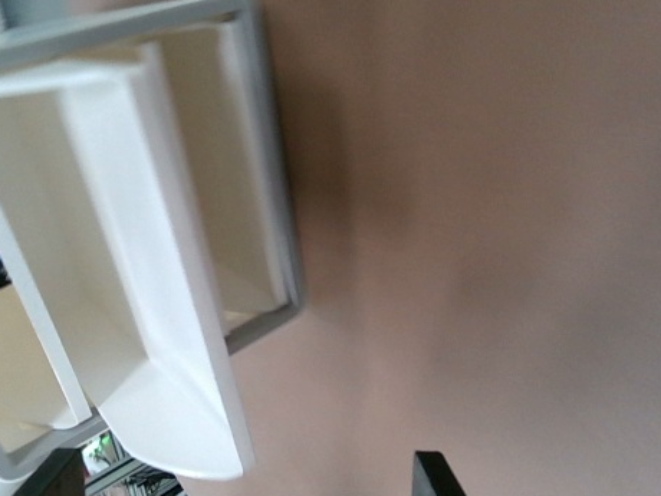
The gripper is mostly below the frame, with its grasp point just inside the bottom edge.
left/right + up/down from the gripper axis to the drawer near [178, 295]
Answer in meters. 0.053 to the left, 0.032 up
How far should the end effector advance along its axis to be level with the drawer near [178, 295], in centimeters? 17.8
